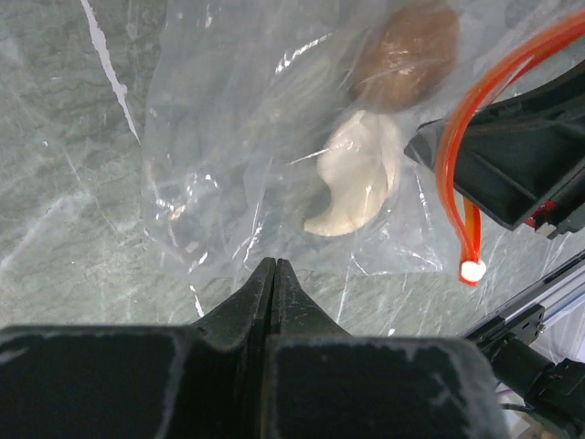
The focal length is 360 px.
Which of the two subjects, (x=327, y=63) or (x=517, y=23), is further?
(x=517, y=23)

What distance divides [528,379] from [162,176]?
0.496m

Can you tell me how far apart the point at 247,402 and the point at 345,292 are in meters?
0.270

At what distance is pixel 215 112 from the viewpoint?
214 mm

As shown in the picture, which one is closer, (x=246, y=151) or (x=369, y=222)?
(x=246, y=151)

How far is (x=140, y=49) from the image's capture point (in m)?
0.184

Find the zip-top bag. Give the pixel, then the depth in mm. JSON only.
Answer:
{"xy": [228, 138], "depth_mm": 223}

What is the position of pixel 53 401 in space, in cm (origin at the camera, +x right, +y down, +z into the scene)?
(-2.1, 1.6, 3.1)

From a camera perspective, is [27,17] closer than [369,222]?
Yes

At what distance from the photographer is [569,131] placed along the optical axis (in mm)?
178

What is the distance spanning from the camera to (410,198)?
320 mm

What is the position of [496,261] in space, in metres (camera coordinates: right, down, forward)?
(0.251, 0.048, 0.435)

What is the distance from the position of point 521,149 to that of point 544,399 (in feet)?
1.234

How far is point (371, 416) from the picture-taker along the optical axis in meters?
0.030

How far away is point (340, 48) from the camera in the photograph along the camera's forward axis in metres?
0.238

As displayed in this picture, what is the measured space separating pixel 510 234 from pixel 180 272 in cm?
38.7

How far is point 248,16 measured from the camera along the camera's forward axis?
0.667 feet

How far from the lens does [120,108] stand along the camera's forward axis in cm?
19.0
